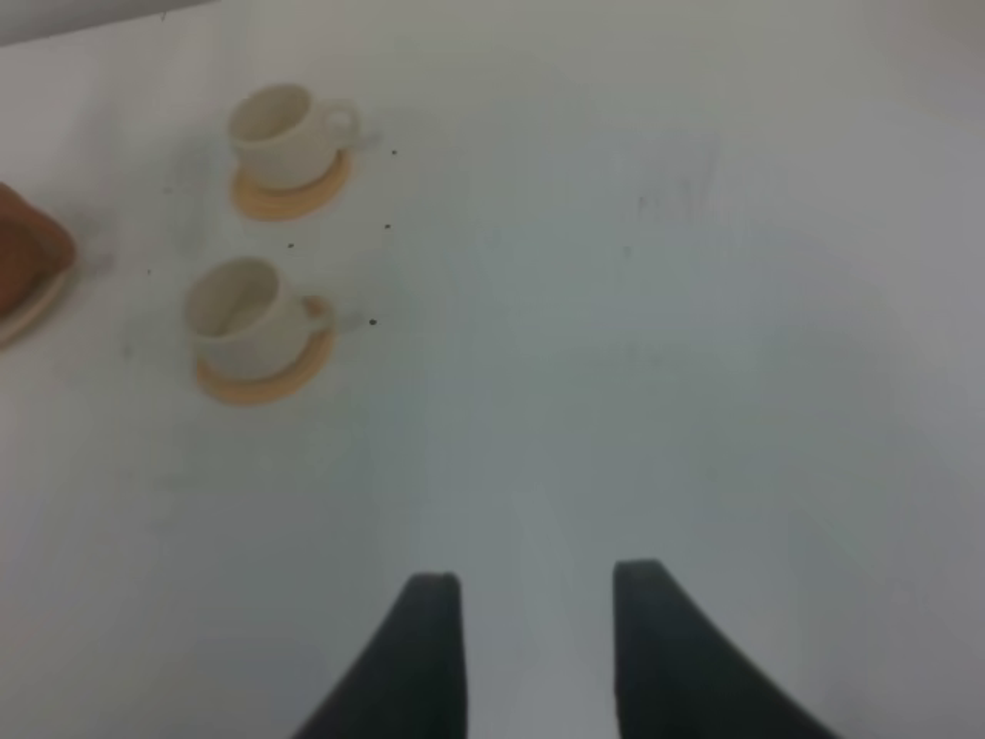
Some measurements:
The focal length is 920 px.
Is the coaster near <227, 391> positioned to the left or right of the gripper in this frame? Left.
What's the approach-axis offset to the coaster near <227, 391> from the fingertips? 298 millimetres.
